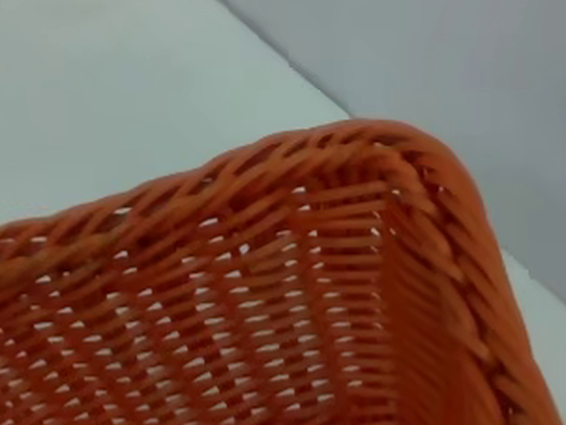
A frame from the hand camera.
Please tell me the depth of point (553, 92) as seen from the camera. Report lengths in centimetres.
36.8 centimetres from the camera.
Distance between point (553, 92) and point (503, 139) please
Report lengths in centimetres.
I'd say 4.1 centimetres.
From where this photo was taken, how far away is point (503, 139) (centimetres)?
It's 40.6 centimetres away.
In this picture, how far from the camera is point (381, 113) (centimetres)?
I'd say 48.7 centimetres.
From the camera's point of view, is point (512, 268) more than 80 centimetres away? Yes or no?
no
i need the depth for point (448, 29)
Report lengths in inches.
16.1 inches.
